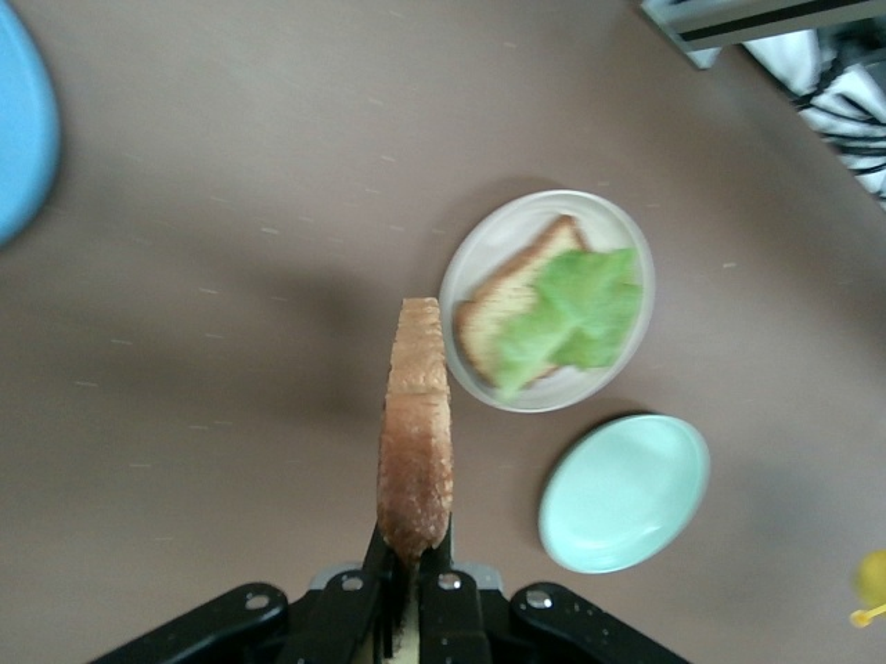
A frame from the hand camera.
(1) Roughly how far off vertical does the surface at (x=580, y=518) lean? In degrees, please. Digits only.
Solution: 87
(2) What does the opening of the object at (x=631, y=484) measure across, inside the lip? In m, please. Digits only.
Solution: 0.190
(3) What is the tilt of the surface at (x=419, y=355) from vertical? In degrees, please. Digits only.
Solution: 0
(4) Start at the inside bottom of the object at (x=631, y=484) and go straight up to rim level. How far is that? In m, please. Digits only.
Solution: 0.012
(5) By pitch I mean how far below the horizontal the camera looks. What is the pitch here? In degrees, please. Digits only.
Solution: 63
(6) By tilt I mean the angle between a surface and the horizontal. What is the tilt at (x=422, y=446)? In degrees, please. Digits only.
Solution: 49
